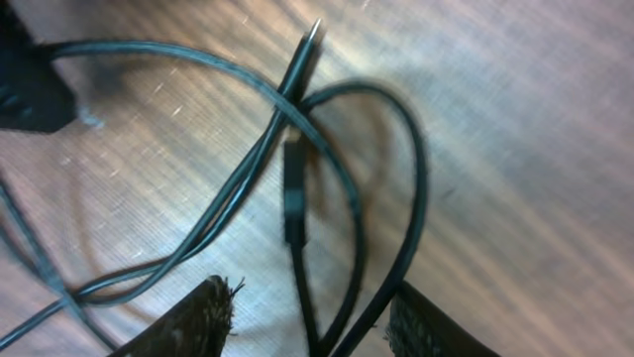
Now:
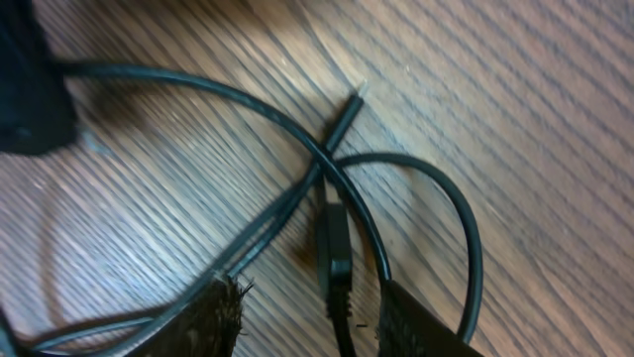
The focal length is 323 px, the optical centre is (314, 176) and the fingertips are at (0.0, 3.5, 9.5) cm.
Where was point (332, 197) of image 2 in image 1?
[291, 138]
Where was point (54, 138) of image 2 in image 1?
[56, 116]
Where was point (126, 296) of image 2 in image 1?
[142, 248]
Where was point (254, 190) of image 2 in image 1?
[234, 143]
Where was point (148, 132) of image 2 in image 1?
[139, 104]
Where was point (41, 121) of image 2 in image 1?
[38, 101]
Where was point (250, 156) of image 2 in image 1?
[227, 114]
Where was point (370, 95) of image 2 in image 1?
[329, 39]
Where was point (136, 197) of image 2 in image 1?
[138, 164]
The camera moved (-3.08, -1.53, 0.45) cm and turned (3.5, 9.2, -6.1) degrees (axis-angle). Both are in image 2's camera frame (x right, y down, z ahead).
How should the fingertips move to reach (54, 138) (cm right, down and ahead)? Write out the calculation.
Match in image 1: (56, 116)
Lens distortion: small
With the camera's turn undone = (56, 116) rotated by (-3.5, -9.2, 6.1) degrees = (-29, 94)
Shift in x = -29 − 54 = -83 px
Pixels from centre = -29 − 314 = -343 px
Depth = (focal length × move right − pixels from centre × move ahead) / shift = (323 × (-3.08) − (-343) × 0.45) / (-83) = (-994.84 − (-154.35)) / (-83) = -840.49 / (-83) = 10.1 cm
Right of the camera = (x − centre x) × depth / focal length = (54 − 314) × 10.1 / 323 = -8.1 cm
Down from the camera = (y − centre y) × depth / focal length = (138 − 176) × 10.1 / 323 = -1.2 cm
Offset = (right, down, depth) − fingertips = (-8.1, -1.2, 10.1) − (0.0, 3.5, 9.5) = (-8.1, -4.7, 0.6) cm
Between the fingers? no
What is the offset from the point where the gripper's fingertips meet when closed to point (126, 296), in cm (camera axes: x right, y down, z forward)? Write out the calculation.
Match in image 1: (142, 248)
Lens distortion: small
With the camera's turn undone = (142, 248) rotated by (-3.5, -9.2, 6.1) degrees = (56, 254)
Shift in x = 56 − 126 = -70 px
Pixels from centre = 56 − 314 = -258 px
Depth = (focal length × move right − pixels from centre × move ahead) / shift = (323 × (-3.08) − (-258) × 0.45) / (-70) = (-994.84 − (-116.1)) / (-70) = -878.74 / (-70) = 12.6 cm
Right of the camera = (x − centre x) × depth / focal length = (126 − 314) × 12.6 / 323 = -7.3 cm
Down from the camera = (y − centre y) × depth / focal length = (296 − 176) × 12.6 / 323 = 4.7 cm
Offset = (right, down, depth) − fingertips = (-7.3, 4.7, 12.6) − (0.0, 3.5, 9.5) = (-7.3, 1.2, 3.1) cm
Between the fingers? no
